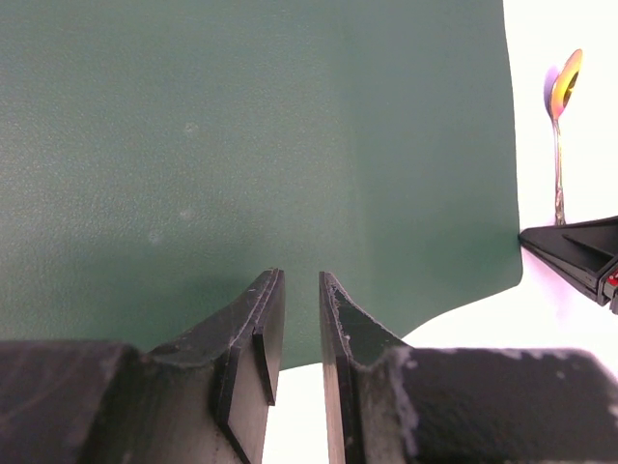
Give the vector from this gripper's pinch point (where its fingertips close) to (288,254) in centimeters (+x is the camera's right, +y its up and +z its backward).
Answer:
(-1.1, 0.5, -7.5)

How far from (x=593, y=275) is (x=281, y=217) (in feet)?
0.857

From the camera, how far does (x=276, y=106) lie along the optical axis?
0.727ft

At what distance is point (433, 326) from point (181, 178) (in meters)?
0.213

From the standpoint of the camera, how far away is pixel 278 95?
0.730ft

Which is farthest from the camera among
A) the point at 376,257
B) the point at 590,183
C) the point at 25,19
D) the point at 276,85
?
the point at 590,183

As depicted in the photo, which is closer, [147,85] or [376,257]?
[147,85]

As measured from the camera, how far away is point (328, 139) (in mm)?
239

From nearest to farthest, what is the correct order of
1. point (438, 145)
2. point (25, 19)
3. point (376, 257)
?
point (25, 19), point (376, 257), point (438, 145)

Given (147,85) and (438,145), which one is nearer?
(147,85)

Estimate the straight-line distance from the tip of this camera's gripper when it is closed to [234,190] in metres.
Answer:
0.082

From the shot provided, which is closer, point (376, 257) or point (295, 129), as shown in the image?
point (295, 129)

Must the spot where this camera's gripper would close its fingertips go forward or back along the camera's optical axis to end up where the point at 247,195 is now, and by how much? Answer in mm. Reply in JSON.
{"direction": "forward", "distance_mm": 62}

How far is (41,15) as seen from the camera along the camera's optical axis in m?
0.167

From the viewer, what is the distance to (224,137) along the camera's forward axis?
0.677ft

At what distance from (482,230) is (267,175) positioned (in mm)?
199

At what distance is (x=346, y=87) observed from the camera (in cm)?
24.7

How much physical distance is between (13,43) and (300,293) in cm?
18.3

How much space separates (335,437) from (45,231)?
164 mm

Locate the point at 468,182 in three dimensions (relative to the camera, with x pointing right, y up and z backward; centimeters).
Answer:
(12.7, 4.4, -30.9)

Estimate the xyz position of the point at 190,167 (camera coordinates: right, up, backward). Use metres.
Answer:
(-0.065, 0.036, -0.197)

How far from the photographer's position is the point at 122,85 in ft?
0.598

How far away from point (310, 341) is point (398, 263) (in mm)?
86

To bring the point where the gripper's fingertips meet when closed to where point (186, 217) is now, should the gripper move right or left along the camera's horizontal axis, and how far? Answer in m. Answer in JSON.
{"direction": "left", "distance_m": 0.062}

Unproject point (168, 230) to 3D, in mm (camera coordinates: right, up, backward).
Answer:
(-74, 3, -191)

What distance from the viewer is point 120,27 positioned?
182 mm

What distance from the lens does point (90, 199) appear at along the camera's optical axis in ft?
0.574
